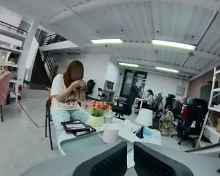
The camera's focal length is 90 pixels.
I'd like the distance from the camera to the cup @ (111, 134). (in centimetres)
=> Roughly 46 cm.
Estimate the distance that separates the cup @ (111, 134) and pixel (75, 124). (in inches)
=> I'd say 11 in.
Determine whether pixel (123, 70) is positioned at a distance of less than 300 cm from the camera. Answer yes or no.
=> No
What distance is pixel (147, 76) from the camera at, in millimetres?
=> Somewhere near 5094 mm.
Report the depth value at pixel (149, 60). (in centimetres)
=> Around 480 cm.
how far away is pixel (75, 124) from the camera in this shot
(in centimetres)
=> Estimated at 61 cm.
